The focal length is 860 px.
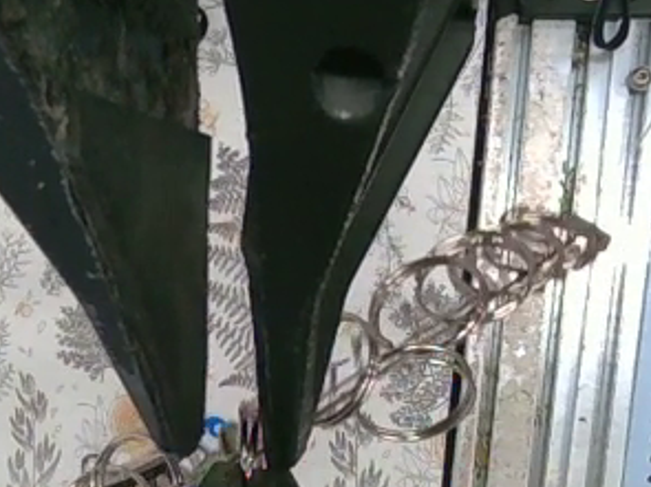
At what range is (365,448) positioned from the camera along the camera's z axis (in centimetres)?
48.3

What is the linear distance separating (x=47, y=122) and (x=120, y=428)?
442mm

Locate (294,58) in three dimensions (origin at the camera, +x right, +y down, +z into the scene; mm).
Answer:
(-3, -17, 83)

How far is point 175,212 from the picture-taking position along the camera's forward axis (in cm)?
13.0

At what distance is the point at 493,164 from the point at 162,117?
37.9cm

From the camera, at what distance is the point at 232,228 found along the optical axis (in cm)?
50.1

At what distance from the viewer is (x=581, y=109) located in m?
0.478

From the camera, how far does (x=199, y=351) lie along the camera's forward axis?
0.145 m

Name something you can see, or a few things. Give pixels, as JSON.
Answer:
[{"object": "chain", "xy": [431, 325]}]

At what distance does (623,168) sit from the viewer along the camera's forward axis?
473 millimetres

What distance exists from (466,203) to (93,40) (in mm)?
399

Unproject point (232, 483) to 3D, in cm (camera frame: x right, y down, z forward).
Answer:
(-1.3, 3.5, 12.1)

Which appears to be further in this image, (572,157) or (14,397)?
(14,397)

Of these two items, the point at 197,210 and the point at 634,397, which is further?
the point at 634,397

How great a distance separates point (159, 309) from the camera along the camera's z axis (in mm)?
126

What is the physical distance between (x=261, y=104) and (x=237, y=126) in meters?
0.422

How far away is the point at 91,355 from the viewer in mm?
511
